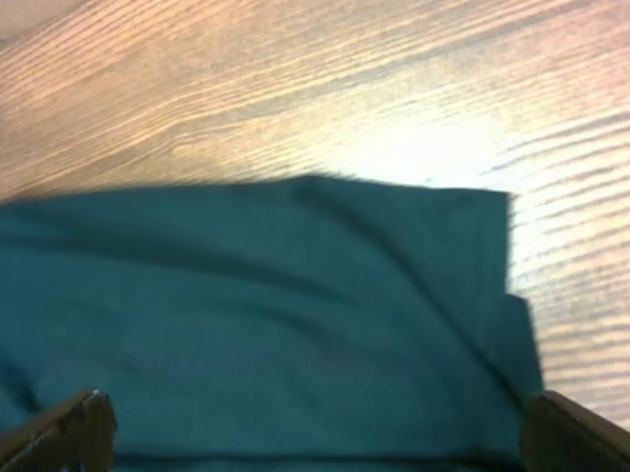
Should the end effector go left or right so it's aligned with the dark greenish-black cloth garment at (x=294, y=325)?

Left

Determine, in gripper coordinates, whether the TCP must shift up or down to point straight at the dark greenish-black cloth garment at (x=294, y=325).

Down

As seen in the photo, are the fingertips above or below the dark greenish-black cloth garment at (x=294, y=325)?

Below

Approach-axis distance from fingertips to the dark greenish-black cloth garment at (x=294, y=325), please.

21.3cm

